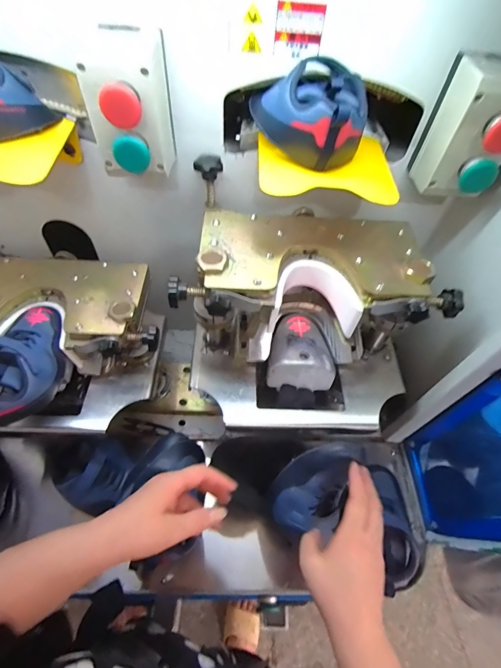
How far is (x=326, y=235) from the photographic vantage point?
44.9 cm

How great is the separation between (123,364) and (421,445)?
0.510 m

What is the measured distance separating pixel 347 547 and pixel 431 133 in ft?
1.555

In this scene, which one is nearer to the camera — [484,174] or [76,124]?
[484,174]

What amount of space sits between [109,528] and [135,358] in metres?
0.260

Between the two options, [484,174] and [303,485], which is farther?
[303,485]

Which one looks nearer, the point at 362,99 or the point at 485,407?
the point at 362,99

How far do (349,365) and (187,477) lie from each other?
0.280 metres

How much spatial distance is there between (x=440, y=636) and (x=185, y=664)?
1203 millimetres

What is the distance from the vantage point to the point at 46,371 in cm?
42.5

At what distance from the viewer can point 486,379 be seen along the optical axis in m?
0.426

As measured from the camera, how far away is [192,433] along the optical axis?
2.073 feet

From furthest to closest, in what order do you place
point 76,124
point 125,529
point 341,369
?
1. point 341,369
2. point 76,124
3. point 125,529

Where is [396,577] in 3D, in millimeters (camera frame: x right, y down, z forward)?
(196, 328, 453)

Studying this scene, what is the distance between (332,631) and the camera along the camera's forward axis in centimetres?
31.9

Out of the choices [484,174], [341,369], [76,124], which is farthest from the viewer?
[341,369]

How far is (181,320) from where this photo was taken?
76.1 centimetres

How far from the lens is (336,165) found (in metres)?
0.371

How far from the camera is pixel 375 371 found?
51.6 cm

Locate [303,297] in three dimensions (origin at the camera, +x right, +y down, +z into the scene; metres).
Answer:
(0.085, -0.058, 0.536)

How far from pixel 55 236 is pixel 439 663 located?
1575 mm

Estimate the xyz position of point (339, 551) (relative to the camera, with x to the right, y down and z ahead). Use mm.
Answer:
(91, 224, 346)

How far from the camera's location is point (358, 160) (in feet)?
1.293
